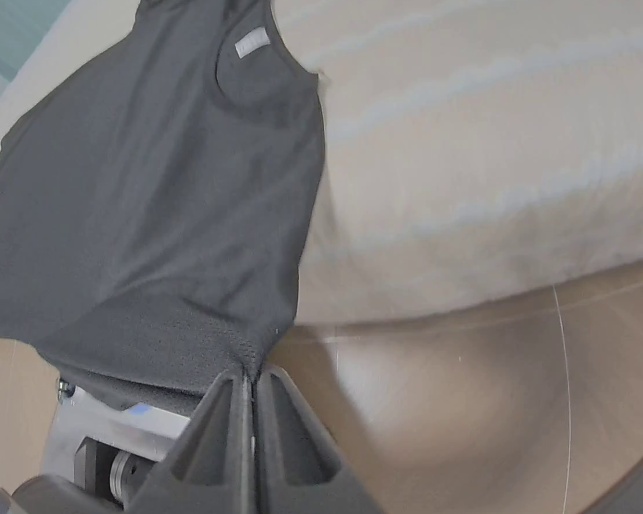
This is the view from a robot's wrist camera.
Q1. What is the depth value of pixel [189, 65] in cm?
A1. 23.2 cm

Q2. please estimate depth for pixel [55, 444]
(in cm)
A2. 33.7 cm

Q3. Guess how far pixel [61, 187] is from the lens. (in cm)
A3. 23.7 cm

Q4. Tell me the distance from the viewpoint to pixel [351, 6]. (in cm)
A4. 21.0 cm

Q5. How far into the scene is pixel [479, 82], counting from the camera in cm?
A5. 16.2 cm

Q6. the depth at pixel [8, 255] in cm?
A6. 22.9 cm

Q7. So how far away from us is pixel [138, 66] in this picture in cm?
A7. 26.0 cm

